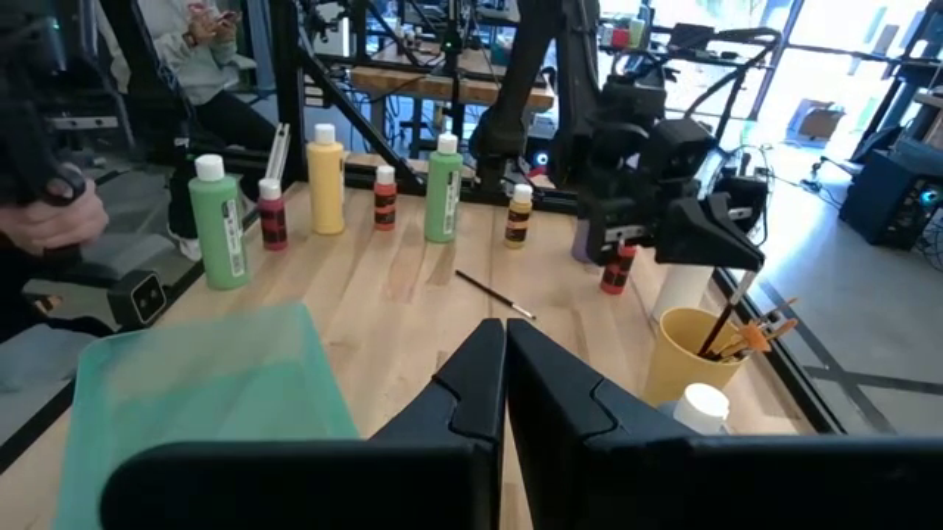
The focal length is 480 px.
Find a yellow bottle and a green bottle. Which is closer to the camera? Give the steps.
Yellow bottle: at (326, 149), depth ~ 66.4 cm
Green bottle: at (214, 189), depth ~ 53.3 cm
Comparison: 53.3 < 66.4
Closer to the camera: green bottle
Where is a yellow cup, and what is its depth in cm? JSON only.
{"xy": [679, 368], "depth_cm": 43.2}
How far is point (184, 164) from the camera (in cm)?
89.4
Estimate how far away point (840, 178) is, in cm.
368.6
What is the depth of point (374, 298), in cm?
61.1
